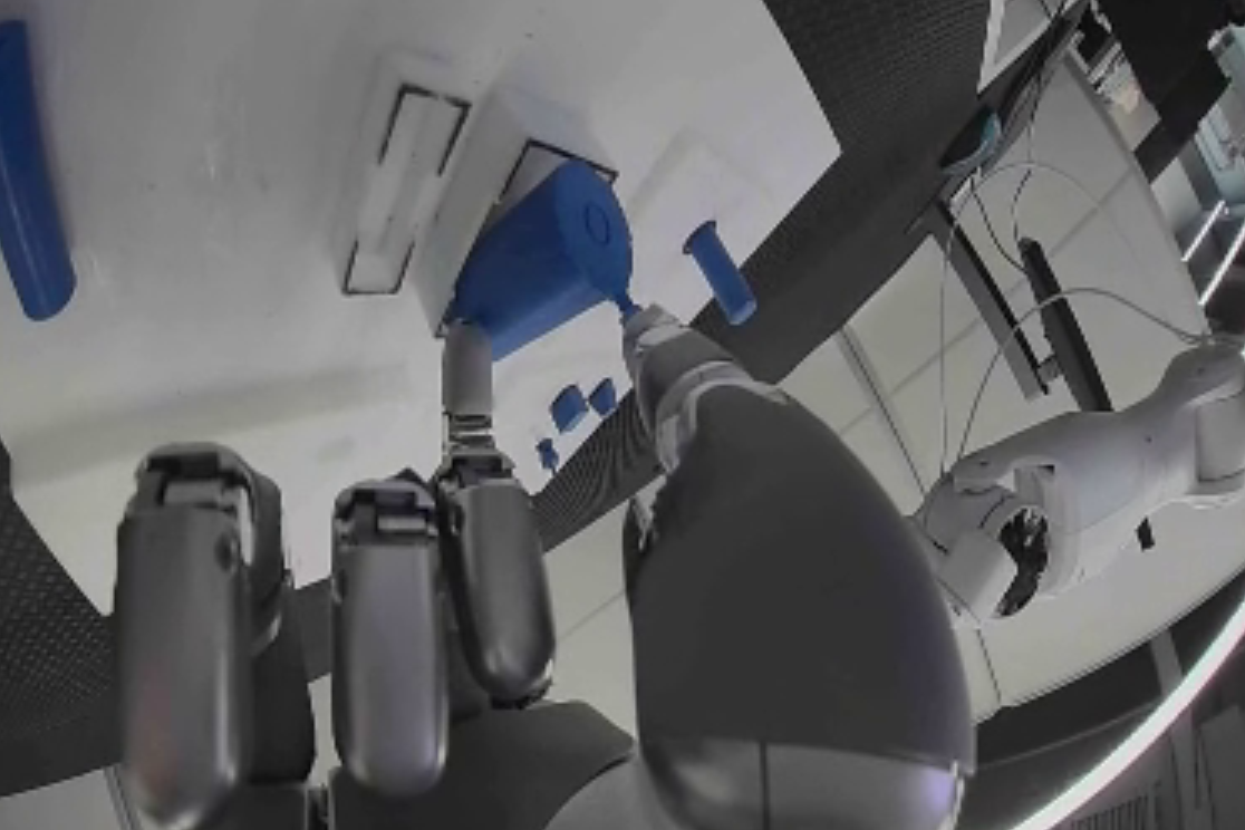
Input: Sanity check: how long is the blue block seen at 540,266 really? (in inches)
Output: Estimated 2.1 inches.
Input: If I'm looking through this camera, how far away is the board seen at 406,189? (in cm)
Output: About 10.5 centimeters from the camera.
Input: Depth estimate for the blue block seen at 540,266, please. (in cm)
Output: It's 11.9 centimeters away.
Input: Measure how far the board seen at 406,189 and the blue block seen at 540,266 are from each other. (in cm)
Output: 4.0 centimeters
